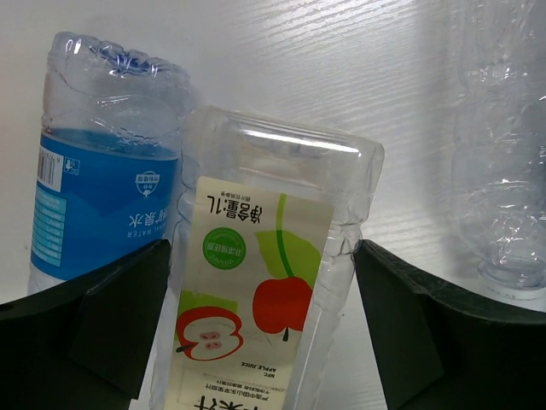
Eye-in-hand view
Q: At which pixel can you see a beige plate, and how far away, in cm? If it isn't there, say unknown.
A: unknown
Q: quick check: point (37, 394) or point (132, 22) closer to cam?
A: point (37, 394)
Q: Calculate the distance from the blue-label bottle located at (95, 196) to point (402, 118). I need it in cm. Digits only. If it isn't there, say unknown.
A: 16.3
